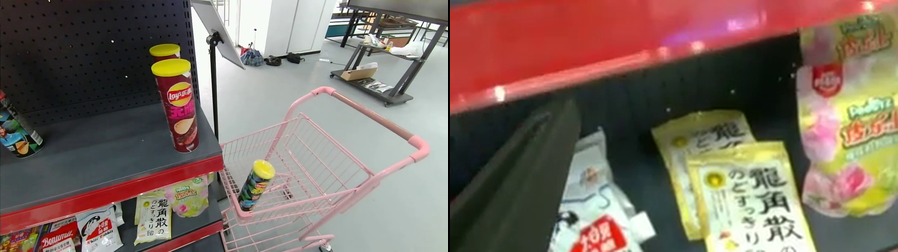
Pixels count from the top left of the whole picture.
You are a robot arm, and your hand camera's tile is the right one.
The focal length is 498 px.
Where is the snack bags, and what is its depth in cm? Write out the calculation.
Position in the image: (752, 205)
Edges: (701, 223), (800, 203)
Apparent size = √((800 − 701)² + (223 − 203)²) = 101 px
Physical size ≈ 12.3 cm
Depth = focal length × physical size / apparent size = 498 × 12.3 / 101 = 60.6 cm
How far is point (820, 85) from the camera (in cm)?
52.1
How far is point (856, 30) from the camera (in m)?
0.629
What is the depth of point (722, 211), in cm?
58.6
